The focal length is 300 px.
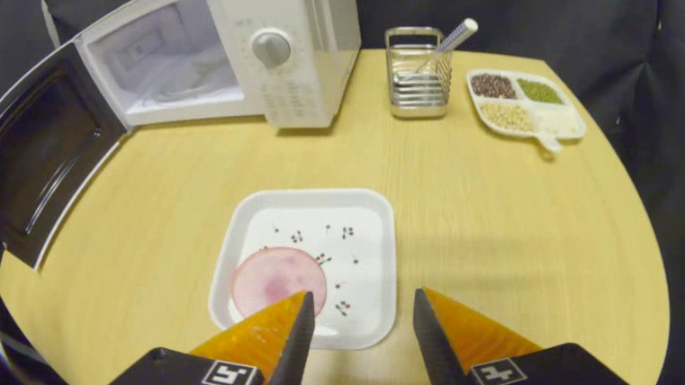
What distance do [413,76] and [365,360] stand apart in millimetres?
373

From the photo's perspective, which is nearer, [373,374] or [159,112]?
[373,374]

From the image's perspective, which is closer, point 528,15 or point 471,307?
point 471,307

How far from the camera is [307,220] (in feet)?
0.879

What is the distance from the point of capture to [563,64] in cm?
50.8

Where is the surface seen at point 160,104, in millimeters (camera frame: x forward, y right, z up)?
(391, -304, 161)

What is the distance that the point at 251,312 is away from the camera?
8.08 inches

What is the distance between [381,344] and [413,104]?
301 mm

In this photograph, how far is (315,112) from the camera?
319mm

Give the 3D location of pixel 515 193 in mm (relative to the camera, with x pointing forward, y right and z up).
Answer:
(257, 175, -3)

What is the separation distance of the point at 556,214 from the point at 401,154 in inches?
7.29

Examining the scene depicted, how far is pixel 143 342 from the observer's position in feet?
0.651

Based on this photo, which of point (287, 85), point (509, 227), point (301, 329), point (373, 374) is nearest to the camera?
point (301, 329)

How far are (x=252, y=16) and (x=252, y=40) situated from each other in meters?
0.031

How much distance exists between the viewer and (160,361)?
6.5 cm

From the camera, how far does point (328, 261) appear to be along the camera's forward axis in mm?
240

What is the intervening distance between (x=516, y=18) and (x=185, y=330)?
838mm

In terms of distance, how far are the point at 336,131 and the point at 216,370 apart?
1.054ft

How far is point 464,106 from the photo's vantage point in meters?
0.351

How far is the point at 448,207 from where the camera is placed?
0.854ft

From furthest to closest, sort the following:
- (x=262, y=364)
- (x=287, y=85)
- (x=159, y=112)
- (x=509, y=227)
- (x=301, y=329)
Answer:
(x=159, y=112), (x=287, y=85), (x=509, y=227), (x=301, y=329), (x=262, y=364)

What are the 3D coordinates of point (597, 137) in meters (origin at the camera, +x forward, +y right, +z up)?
(0.281, 0.358, 0.085)

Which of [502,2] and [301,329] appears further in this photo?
[502,2]
